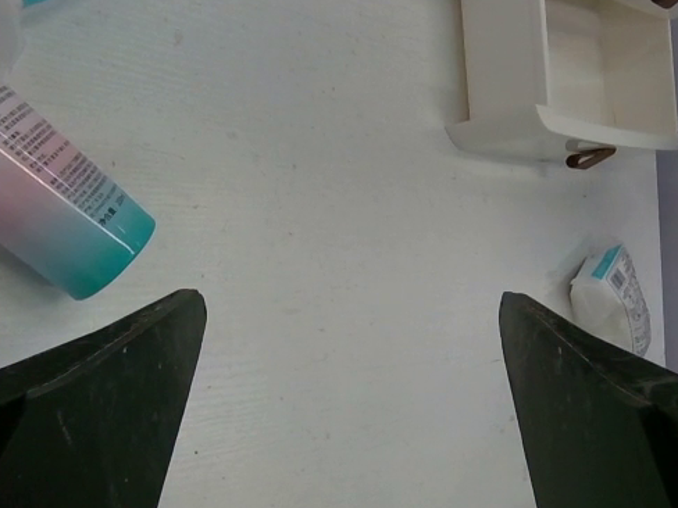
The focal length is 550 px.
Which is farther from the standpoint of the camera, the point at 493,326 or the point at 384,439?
the point at 493,326

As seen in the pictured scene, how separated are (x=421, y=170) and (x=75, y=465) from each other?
1.053 ft

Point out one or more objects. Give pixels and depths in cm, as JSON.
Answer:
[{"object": "desk", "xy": [324, 113], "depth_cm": 32.8}, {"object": "teal-capped pink tube", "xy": [53, 203], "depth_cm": 19.8}]

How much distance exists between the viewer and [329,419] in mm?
325

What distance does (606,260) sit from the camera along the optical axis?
48.6cm

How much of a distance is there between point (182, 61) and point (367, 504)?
0.914 feet

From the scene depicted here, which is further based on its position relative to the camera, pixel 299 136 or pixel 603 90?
pixel 603 90

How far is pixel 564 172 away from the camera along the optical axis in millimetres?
506

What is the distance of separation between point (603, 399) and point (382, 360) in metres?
0.276

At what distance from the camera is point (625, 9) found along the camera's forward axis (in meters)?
0.522

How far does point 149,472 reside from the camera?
120mm

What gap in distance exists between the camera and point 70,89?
241mm

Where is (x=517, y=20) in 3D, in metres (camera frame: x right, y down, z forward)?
(0.122, -0.160, 0.361)

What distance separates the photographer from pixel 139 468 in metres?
0.115

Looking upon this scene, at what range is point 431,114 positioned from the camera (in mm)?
388

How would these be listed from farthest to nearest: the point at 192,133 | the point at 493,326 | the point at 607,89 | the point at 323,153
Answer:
the point at 607,89, the point at 493,326, the point at 323,153, the point at 192,133

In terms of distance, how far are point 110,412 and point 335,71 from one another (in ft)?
0.900

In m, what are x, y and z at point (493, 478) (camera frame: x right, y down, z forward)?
(0.122, 0.176, 0.423)
